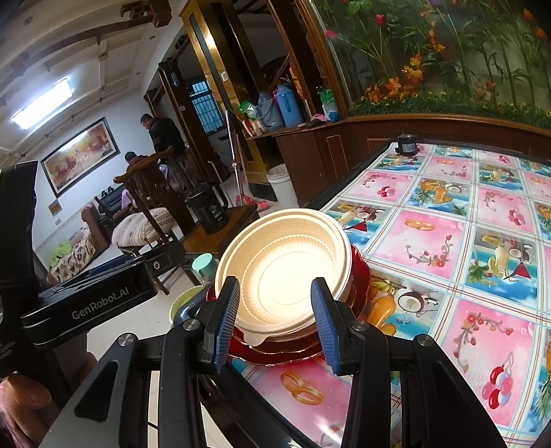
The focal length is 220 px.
Give me the depth of the cream bowls near 283,272. Answer: Around 0.3 m
Point 376,248 — depth? Answer: Around 0.3 m
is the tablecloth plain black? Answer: no, it's a colorful patterned one
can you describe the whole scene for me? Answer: a black gripper is reaching over a long table in what looks like a restaurant, with a cream bowl tilted on red dishware near the table's edge. the table is covered in a bright patterned cloth, and there are wooden chairs, dark wood panelling and a framed picture in the background. a person in dark clothes is further back, and there's greenery with orange flowers behind glass.
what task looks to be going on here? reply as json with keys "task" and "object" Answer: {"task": "handling or stacking dishes on a table", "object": "cream bowl"}
